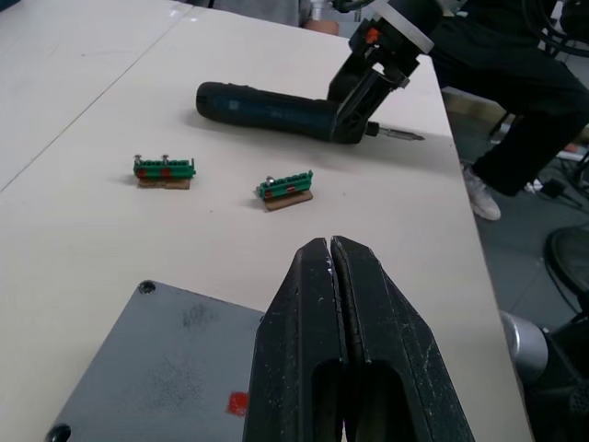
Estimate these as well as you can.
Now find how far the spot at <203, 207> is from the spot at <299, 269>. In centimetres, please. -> 23.6 centimetres
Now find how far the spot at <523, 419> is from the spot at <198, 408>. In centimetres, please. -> 20.1 centimetres
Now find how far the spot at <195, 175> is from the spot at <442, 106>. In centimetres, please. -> 35.4 centimetres
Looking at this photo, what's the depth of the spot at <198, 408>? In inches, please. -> 5.8 inches
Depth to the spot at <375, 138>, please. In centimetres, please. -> 41.1 centimetres
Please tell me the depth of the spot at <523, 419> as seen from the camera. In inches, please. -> 8.8 inches
